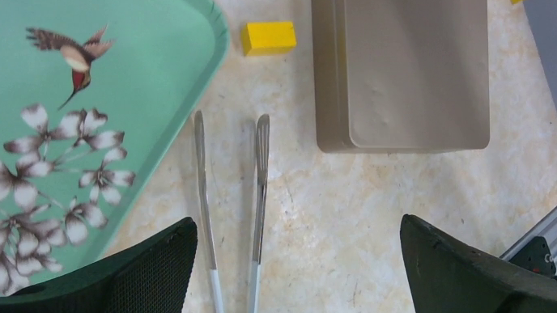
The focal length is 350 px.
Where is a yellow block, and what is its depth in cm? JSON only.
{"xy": [268, 37], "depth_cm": 34.7}
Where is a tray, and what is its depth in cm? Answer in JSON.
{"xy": [122, 44], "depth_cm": 31.1}
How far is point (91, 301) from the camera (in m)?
0.073
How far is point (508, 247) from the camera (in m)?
0.528
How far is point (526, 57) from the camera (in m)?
0.559
